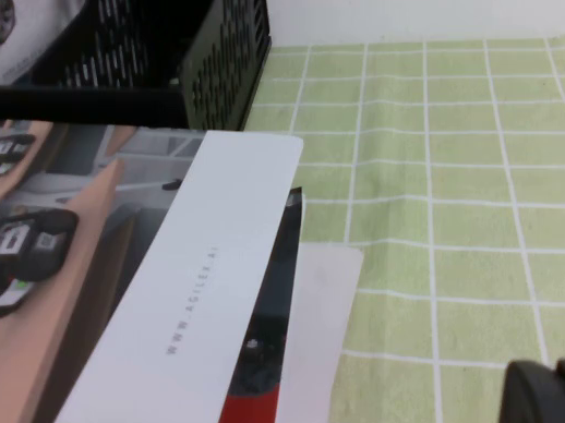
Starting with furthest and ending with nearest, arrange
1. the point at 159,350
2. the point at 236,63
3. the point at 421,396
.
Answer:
1. the point at 236,63
2. the point at 421,396
3. the point at 159,350

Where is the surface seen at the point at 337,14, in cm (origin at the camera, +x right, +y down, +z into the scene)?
(5.0, -17.8, 60.3)

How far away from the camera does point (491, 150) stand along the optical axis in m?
0.478

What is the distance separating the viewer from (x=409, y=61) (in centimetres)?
58.3

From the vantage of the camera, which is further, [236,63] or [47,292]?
[236,63]

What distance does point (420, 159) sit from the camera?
47.8 centimetres

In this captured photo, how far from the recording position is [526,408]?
0.321 feet

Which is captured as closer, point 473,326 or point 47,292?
point 47,292

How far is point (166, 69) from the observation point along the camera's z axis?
610mm

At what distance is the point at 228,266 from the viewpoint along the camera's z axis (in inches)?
8.69

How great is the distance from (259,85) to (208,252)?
0.366 m

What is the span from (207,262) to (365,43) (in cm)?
44.1

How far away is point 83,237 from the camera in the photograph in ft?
0.809

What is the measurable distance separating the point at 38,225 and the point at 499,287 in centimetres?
25.3

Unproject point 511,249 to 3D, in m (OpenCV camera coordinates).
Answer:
(0.138, 0.023, 0.401)

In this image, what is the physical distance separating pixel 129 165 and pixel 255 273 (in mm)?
87

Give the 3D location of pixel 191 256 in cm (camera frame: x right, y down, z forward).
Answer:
(-3.1, 1.5, 22.4)

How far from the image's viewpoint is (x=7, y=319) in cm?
21.8

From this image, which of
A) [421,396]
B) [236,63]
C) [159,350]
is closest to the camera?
[159,350]

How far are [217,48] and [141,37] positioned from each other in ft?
0.553

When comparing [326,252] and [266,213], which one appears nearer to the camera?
[266,213]

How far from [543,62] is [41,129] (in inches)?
16.67

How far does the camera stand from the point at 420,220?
428 mm
